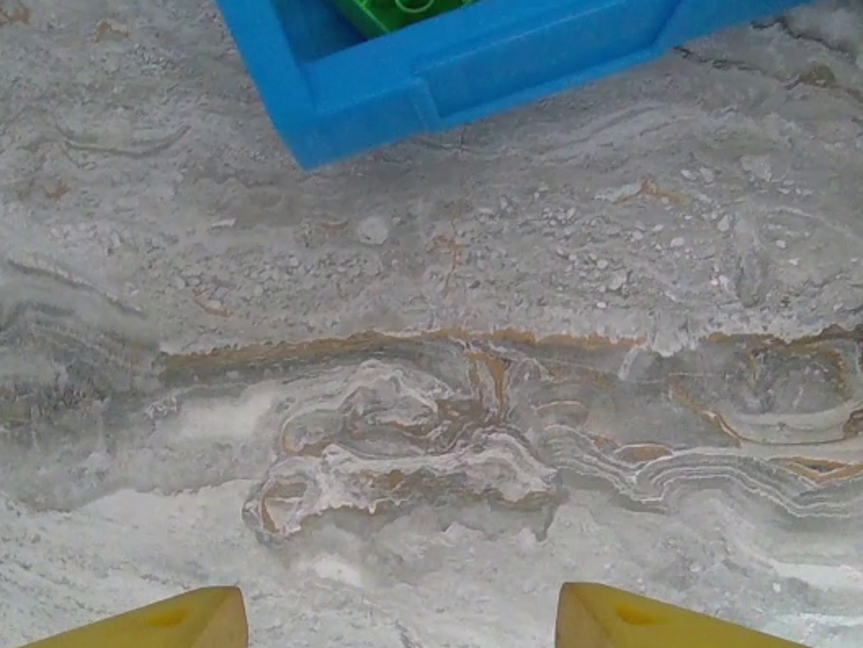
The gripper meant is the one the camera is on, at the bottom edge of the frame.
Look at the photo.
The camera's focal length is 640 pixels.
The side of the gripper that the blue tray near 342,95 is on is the left.
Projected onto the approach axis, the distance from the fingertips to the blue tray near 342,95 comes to 11.3 cm.
